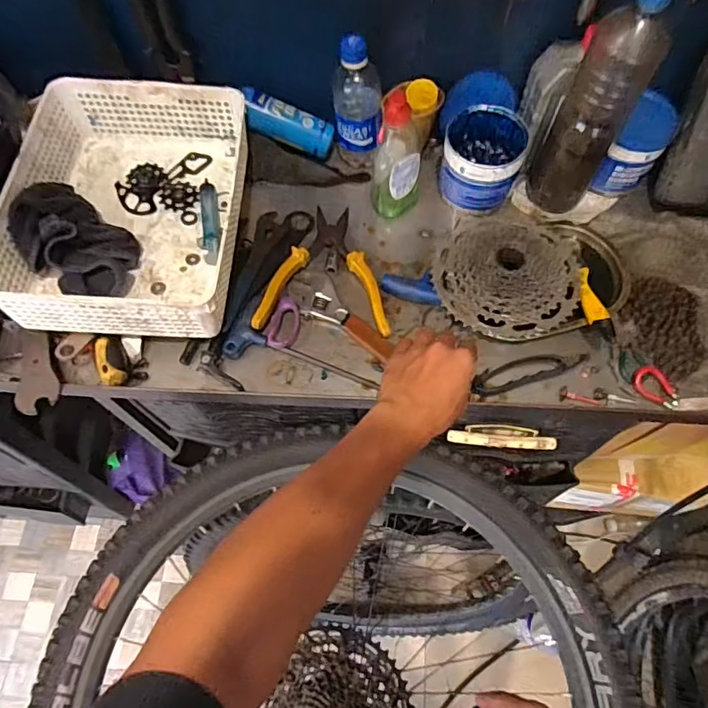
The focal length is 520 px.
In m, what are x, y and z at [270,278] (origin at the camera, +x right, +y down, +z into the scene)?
(-0.103, -0.093, 0.654)

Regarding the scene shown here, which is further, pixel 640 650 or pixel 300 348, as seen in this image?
pixel 640 650

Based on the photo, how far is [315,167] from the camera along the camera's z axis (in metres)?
0.736

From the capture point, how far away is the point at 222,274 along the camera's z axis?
579mm

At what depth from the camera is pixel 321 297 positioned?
64.3 cm

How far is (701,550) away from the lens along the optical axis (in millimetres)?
1028

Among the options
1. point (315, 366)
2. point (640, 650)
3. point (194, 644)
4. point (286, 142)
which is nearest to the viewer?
point (194, 644)

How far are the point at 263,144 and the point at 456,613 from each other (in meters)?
1.056

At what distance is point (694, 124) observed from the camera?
633 mm

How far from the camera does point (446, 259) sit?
0.637m

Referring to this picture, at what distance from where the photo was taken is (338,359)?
61.3 cm

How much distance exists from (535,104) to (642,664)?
118.9cm

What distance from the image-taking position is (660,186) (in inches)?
26.72

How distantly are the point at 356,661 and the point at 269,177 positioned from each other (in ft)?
2.066

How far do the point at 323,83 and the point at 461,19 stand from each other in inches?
7.07

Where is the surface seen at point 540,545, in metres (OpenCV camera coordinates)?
(0.227, 0.233, 0.612)

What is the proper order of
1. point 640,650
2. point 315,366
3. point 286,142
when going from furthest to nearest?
point 640,650 > point 286,142 > point 315,366

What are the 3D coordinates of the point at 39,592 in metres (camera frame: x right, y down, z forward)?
(-0.790, 0.602, 1.293)

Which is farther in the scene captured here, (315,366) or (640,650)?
(640,650)

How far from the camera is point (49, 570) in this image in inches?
51.59

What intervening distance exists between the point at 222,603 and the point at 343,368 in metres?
0.353

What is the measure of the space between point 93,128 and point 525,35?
0.571m

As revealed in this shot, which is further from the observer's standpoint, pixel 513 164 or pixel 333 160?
pixel 333 160
